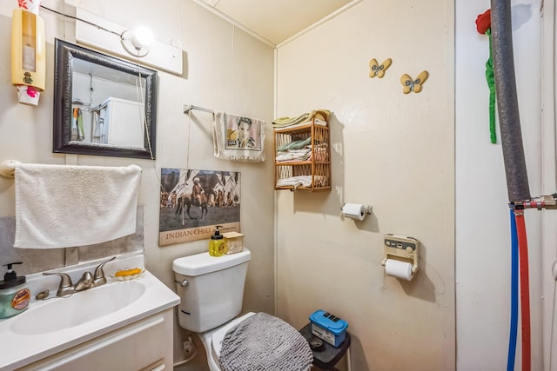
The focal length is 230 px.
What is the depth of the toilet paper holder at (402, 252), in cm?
112.0
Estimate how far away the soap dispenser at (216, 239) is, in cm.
129.0
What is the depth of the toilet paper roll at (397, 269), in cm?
106.8
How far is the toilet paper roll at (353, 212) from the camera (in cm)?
122.9
